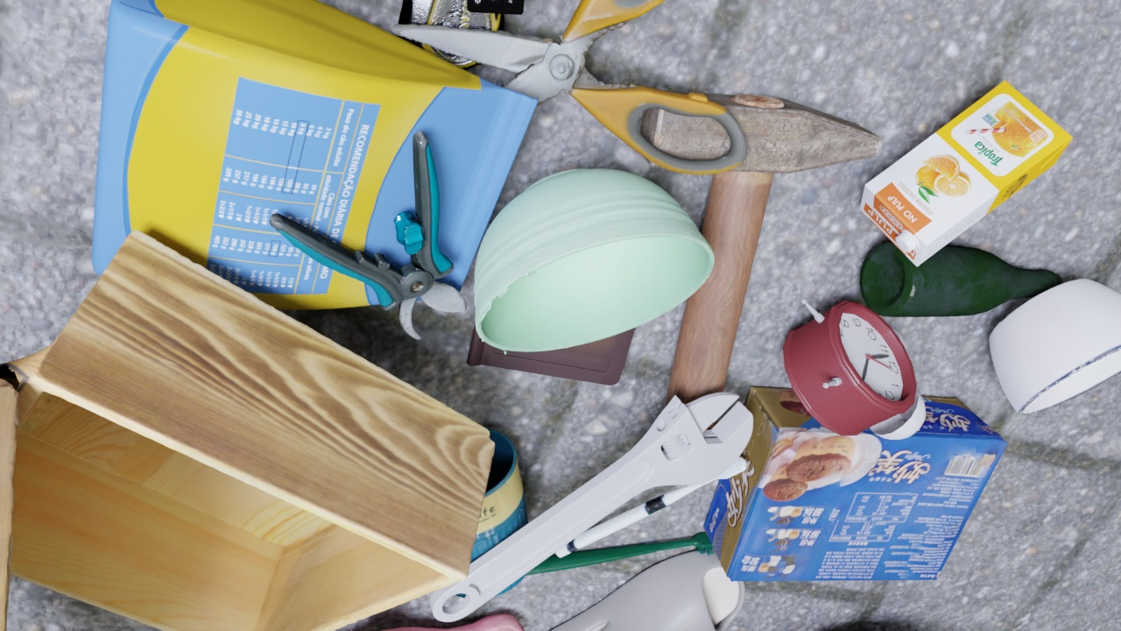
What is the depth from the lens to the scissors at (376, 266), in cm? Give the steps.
Edge pixels: (270, 218), (464, 309)
Real span across the view ~ 11.9 cm
Span in the image = sqrt((464 - 270)**2 + (309 - 218)**2) = 214 px
Focal length ~ 800 px
Distance = focal length * real span / span in the image = 800 * 11.9 / 214 = 44.5 cm
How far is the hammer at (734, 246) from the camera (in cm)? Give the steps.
Edge pixels: (849, 121), (670, 395)
Real span across the view ~ 24.0 cm
Span in the image = sqrt((849 - 670)**2 + (395 - 121)**2) = 327 px
Distance = focal length * real span / span in the image = 800 * 24.0 / 327 = 58.7 cm
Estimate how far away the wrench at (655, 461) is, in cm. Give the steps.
Edge pixels: (430, 599), (751, 430)
Real span across the view ~ 26.8 cm
Span in the image = sqrt((751 - 430)**2 + (599 - 430)**2) = 363 px
Distance = focal length * real span / span in the image = 800 * 26.8 / 363 = 59.1 cm
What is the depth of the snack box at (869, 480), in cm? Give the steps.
Edge pixels: (719, 482), (979, 497)
Real span across the view ~ 22.0 cm
Span in the image = sqrt((979 - 719)**2 + (497 - 482)**2) = 260 px
Distance = focal length * real span / span in the image = 800 * 22.0 / 260 = 67.7 cm
